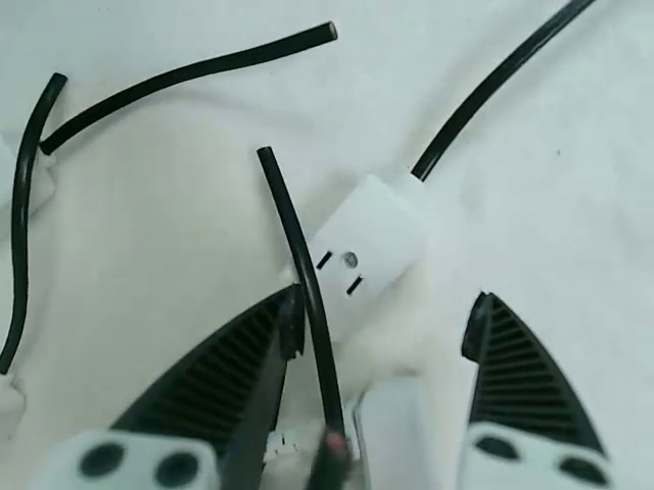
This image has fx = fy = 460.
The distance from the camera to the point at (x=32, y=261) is 20.4 cm.
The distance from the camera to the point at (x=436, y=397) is 16.2 cm.
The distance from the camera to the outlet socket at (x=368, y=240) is 15.5 cm.
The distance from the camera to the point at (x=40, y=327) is 20.3 cm.
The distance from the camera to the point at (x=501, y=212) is 15.5 cm.
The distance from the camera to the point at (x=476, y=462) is 7.3 cm.
